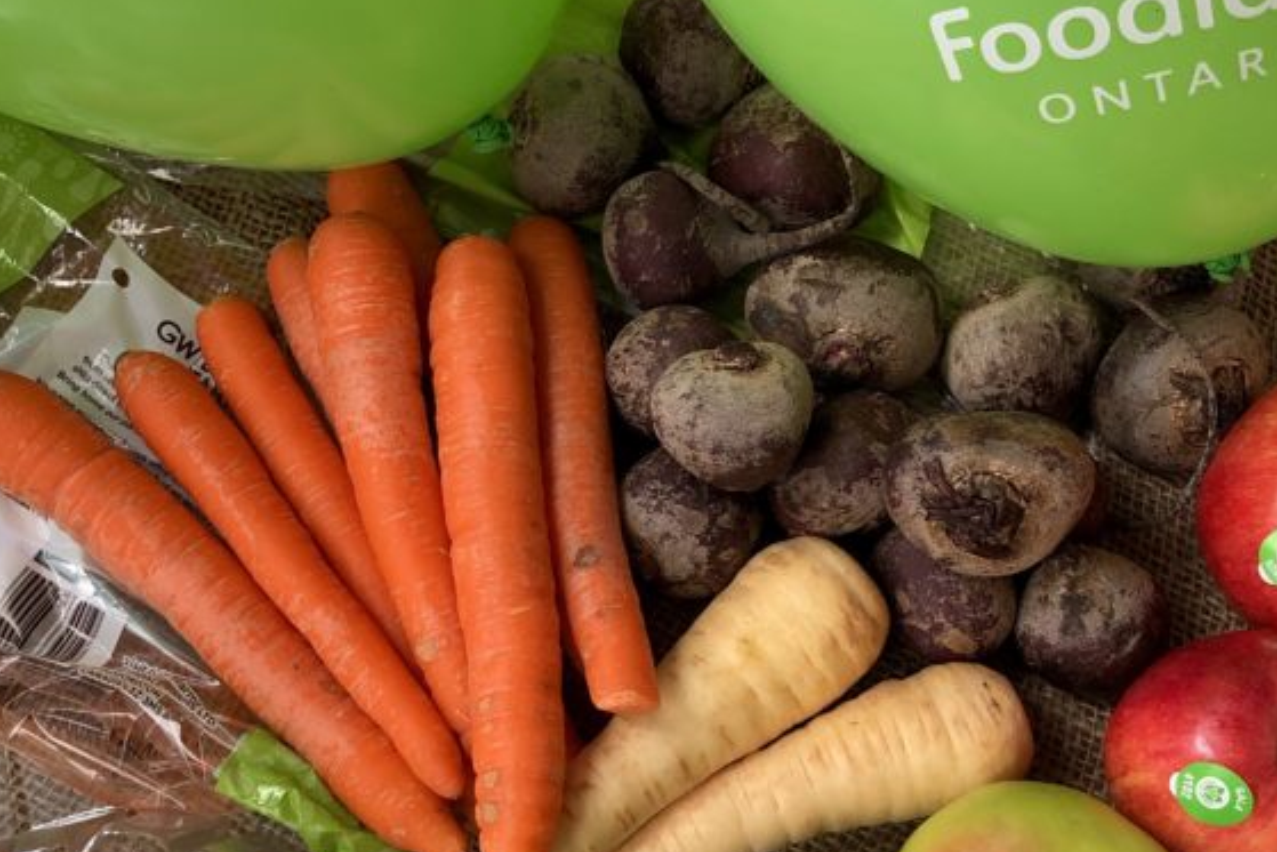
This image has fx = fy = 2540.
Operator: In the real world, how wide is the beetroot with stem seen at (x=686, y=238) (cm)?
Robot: 3.7 cm, roughly.
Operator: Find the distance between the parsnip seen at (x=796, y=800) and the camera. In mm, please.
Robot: 674 mm, roughly.
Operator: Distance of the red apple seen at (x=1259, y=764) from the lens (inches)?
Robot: Roughly 24.8 in.
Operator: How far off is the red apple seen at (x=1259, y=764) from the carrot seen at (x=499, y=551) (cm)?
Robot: It's about 20.3 cm.
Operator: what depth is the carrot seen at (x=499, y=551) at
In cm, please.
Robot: I'd estimate 67.9 cm.
